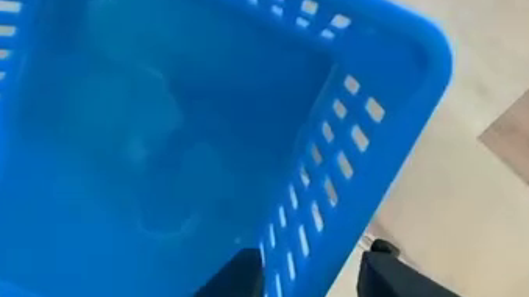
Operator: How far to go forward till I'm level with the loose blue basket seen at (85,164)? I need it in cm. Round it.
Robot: Roughly 6cm.
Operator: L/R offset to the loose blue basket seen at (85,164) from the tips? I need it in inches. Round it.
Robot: Looks like 3in left.
